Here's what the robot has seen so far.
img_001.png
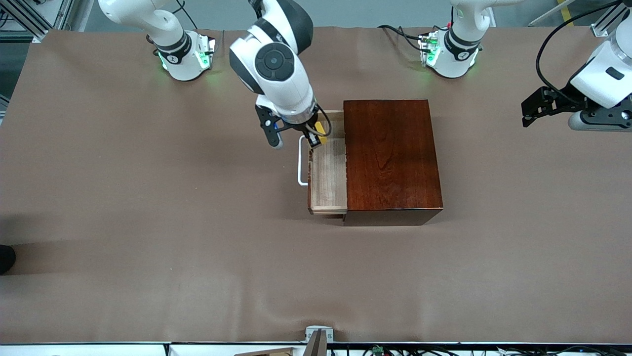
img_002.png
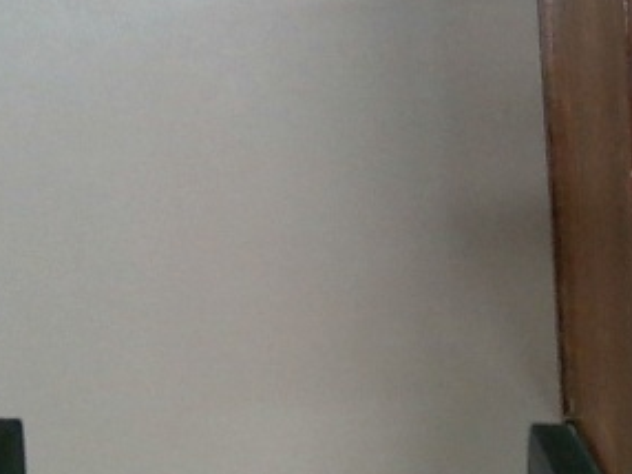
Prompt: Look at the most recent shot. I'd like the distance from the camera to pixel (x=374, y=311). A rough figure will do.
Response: 25 inches

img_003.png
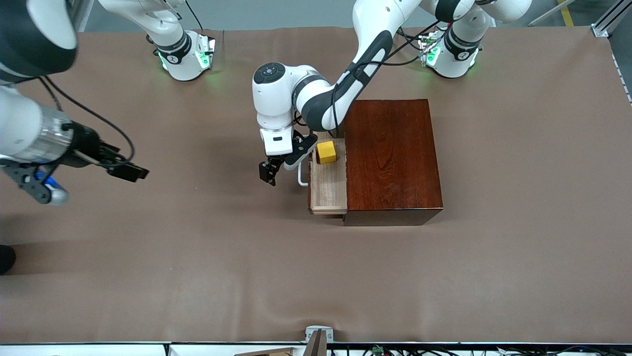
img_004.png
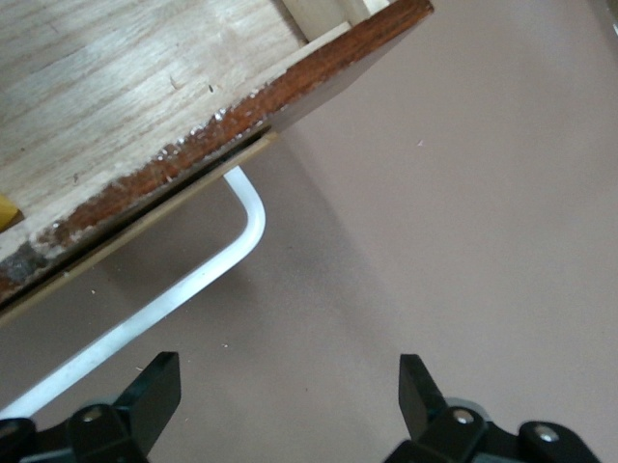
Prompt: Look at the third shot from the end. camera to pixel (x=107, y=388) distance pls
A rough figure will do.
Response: 26 inches

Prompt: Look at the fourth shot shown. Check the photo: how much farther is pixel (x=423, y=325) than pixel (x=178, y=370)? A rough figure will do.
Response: 7 inches

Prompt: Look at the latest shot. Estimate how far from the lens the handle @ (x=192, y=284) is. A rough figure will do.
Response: 6 inches

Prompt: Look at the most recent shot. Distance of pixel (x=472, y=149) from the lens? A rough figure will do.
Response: 14 inches

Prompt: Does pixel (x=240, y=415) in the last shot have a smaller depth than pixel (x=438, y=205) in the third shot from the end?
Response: yes

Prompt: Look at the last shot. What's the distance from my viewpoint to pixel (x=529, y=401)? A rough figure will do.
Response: 14 inches

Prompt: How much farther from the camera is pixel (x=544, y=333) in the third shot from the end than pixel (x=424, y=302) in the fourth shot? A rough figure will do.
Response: 12 inches

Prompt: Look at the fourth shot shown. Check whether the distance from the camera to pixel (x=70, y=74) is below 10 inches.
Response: yes

